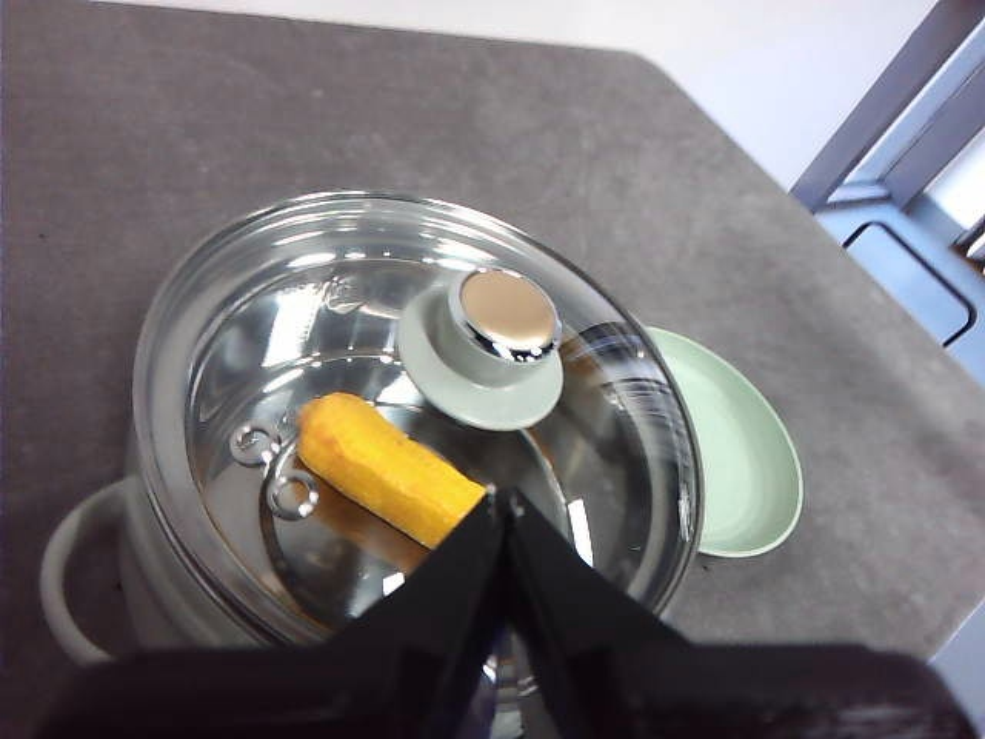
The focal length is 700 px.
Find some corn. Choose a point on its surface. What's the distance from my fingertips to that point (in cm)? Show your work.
Where the fingertips would meet: at (503, 511), depth ≈ 13.3 cm
Corn: at (387, 467), depth ≈ 32.9 cm
Ahead = object depth - fingertip depth = 32.9 - 13.3 = 19.6 cm
Right of the fingertips ≈ -5.5 cm
Down from the fingertips ≈ 1.9 cm
Distance = √(ahead² + right² + down²) = √(19.6² + (-5.5)² + 1.9²) = 20.4 cm
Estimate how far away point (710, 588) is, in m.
0.470
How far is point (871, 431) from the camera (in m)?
0.660
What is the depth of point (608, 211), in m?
0.735
